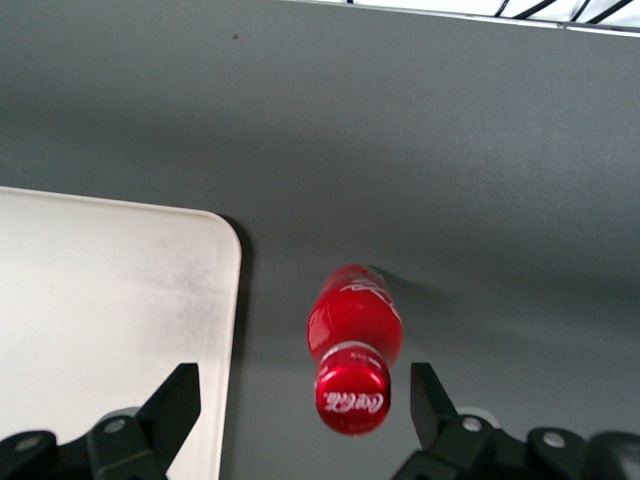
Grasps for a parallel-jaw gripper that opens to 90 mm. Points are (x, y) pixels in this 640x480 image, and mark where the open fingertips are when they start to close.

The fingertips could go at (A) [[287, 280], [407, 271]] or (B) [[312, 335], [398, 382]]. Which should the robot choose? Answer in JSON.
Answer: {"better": "B", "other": "misses"}

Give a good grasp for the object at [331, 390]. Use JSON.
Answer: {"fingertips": [[292, 365], [411, 362]]}

